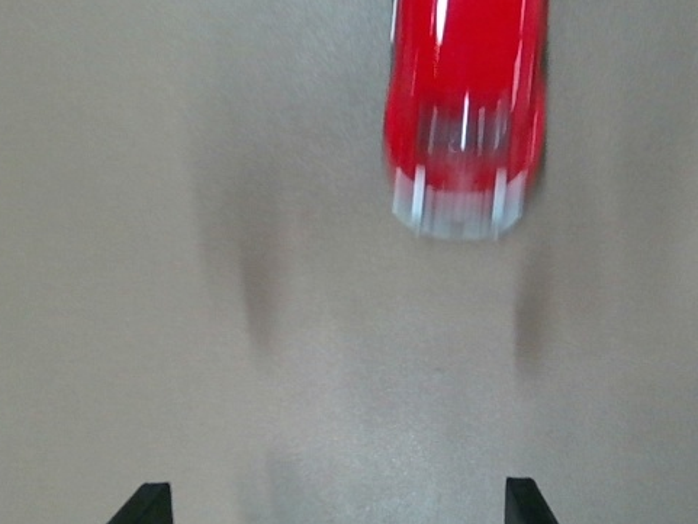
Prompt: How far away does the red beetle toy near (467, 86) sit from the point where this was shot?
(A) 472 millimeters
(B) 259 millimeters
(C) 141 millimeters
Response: C

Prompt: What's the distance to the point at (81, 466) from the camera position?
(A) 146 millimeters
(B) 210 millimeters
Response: B

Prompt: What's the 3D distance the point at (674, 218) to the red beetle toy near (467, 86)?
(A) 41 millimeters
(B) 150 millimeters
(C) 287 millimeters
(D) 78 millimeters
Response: D

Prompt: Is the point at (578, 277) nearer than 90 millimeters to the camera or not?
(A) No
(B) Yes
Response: A

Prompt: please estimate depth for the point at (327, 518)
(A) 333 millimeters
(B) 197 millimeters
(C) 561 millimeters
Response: B

